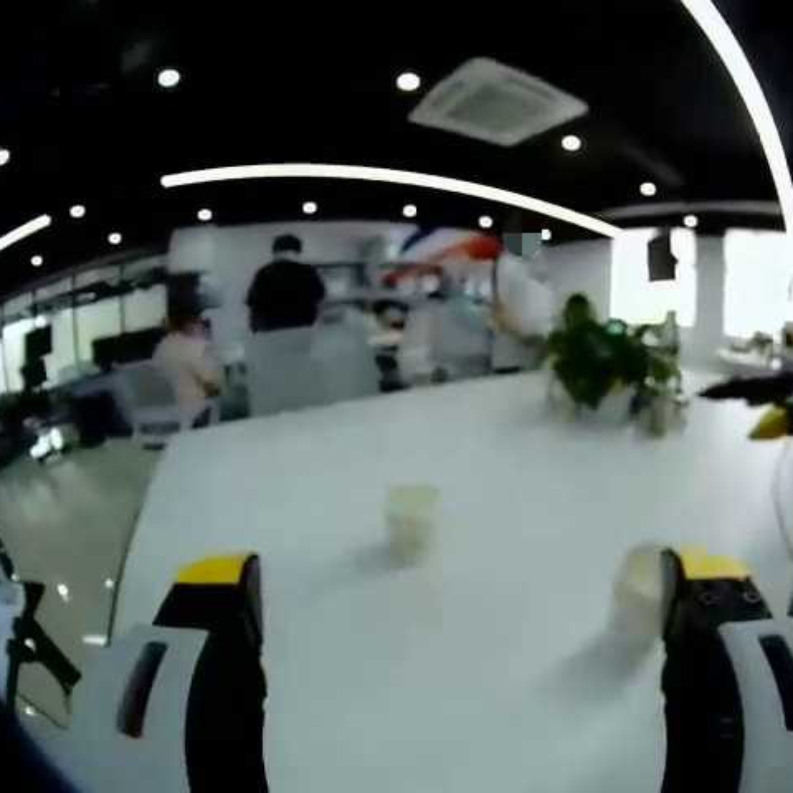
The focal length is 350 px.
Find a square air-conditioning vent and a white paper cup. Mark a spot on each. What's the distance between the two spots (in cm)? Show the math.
Square air-conditioning vent: at (484, 106), depth ~ 171.4 cm
White paper cup: at (410, 503), depth ~ 39.5 cm
Gap across the image ~ 214.2 cm
Depth gap = 171.4 - 39.5 = 131.9 cm
Total distance = sqrt(gap across the image**2 + depth gap**2) = sqrt(214.2**2 + 131.9**2) = 251.6 cm
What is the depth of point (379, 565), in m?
0.394
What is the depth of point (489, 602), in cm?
33.7
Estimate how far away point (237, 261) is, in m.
3.860
